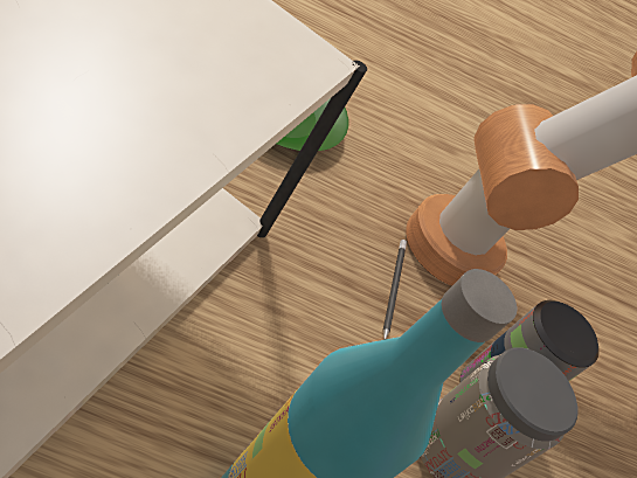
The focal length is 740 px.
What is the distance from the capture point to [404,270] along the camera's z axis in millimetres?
787

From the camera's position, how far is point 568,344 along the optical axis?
633 millimetres

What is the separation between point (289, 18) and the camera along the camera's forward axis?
1.912ft

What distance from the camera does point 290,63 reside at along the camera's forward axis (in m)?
0.545

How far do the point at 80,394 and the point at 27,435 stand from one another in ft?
0.156

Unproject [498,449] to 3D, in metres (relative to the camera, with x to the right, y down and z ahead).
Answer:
(0.138, 0.162, 0.581)

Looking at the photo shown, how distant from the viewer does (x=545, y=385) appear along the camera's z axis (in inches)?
23.17

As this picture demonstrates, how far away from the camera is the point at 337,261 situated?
0.753 m

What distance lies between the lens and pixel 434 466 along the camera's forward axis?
631 mm

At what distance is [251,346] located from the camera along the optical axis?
0.644 meters

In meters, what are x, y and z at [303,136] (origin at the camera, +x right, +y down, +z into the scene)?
(-0.018, -0.118, 0.847)

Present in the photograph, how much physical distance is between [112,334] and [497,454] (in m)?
0.314

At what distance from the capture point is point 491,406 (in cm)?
57.4

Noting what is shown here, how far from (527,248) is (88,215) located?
2.096ft

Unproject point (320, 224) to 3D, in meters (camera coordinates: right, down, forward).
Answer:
(0.002, -0.015, 0.775)
